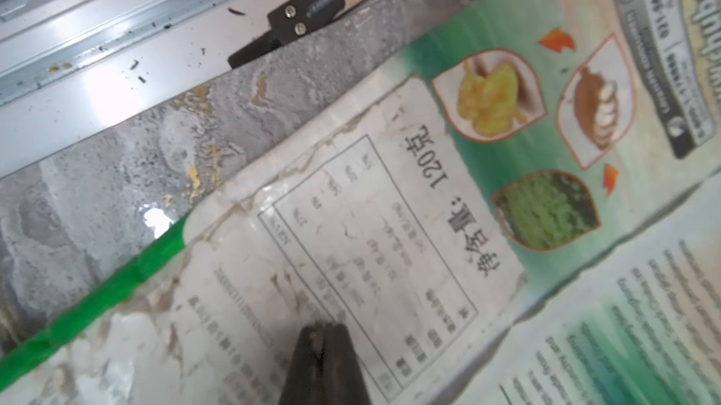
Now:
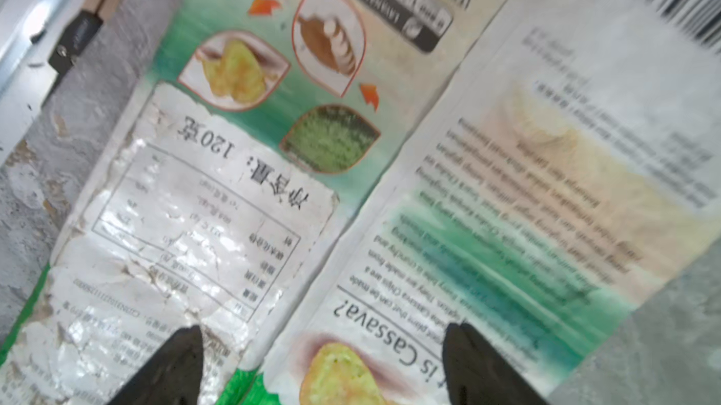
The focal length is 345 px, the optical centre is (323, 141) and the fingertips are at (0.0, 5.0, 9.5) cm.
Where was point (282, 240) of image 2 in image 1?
[458, 309]
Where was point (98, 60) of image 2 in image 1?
[340, 41]
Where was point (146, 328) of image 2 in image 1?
[272, 366]
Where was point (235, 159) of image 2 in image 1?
[441, 193]
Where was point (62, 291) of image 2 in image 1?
[196, 279]
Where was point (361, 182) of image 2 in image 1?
[556, 270]
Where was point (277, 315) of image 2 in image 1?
[422, 403]
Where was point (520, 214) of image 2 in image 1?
[713, 369]
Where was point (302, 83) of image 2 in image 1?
[549, 138]
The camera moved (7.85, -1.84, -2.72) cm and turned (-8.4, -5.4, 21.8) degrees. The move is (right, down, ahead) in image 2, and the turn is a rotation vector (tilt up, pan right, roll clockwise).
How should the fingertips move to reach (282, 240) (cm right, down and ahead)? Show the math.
Same point in image 1: (458, 309)
Lens distortion: small
With the camera's turn undone = (458, 309) rotated by (8.4, 5.4, -21.8) degrees = (533, 191)
Parallax in x = 533 - 282 = 251 px
Pixels from centre = 533 - 323 = 210 px
Depth = (focal length * move right - pixels from centre * move ahead) / parallax = (345 * 7.85 - 210 * (-2.72)) / 251 = (2708.25 - (-571.2)) / 251 = 3279.45 / 251 = 13.1 cm
Right of the camera: about -1.5 cm
Down from the camera: about 3.5 cm
Offset = (right, down, depth) - fingertips = (-1.5, 3.5, 13.1) - (0.0, 5.0, 9.5) = (-1.5, -1.5, 3.6) cm
Is that point where the fingertips would close? no
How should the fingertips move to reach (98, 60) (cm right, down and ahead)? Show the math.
Same point in image 1: (340, 41)
Lens distortion: small
With the camera's turn undone = (340, 41) rotated by (8.4, 5.4, -21.8) degrees = (323, -21)
Parallax in x = 323 - 98 = 225 px
Pixels from centre = 323 - 323 = 0 px
Depth = (focal length * move right - pixels from centre * move ahead) / parallax = (345 * 7.85 - 0 * (-2.72)) / 225 = (2708.25 - 0) / 225 = 2708.25 / 225 = 12.0 cm
Right of the camera = (x - centre x) * depth / focal length = (98 - 323) * 12.0 / 345 = -7.8 cm
Down from the camera = (y - centre y) * depth / focal length = (60 - 141) * 12.0 / 345 = -2.8 cm
Offset = (right, down, depth) - fingertips = (-7.8, -2.8, 12.0) - (0.0, 5.0, 9.5) = (-7.8, -7.8, 2.5) cm
Is that point where the fingertips would close? no
